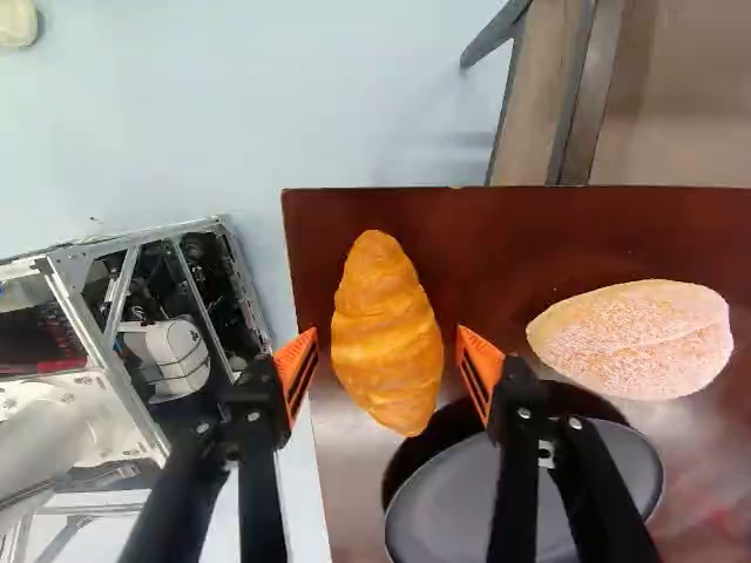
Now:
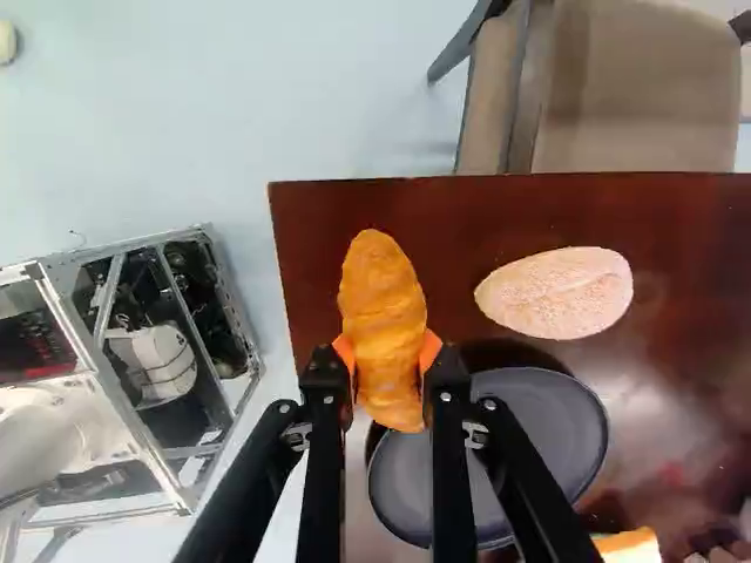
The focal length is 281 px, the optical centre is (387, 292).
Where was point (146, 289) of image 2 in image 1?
[161, 282]
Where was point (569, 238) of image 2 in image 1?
[652, 267]
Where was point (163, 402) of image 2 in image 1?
[176, 398]
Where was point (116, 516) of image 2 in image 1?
[127, 509]
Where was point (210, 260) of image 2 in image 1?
[227, 252]
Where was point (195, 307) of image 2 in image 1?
[211, 300]
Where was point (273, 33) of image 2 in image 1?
[298, 15]
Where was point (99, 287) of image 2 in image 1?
[112, 282]
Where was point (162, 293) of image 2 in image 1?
[178, 286]
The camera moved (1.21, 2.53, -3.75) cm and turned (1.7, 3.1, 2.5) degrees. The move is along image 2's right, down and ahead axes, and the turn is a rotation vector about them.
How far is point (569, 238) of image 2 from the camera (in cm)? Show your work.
Same point in image 1: (652, 267)
Lens distortion: small
With the camera's turn undone = (652, 267) rotated by (-1.7, -3.1, -2.5) degrees = (623, 266)
Shift in x = 623 - 569 = 54 px
Pixels from centre = 623 - 387 = 236 px
Depth = (focal length × move right - pixels from centre × move ahead) / shift = (281 × 1.21 - 236 × (-3.75)) / 54 = (340.01 - (-885)) / 54 = 1225.01 / 54 = 22.7 cm
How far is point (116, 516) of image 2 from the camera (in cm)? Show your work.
Same point in image 1: (127, 509)
Lens distortion: too large to triangulate
Depth by eye ≈ 55.3 cm
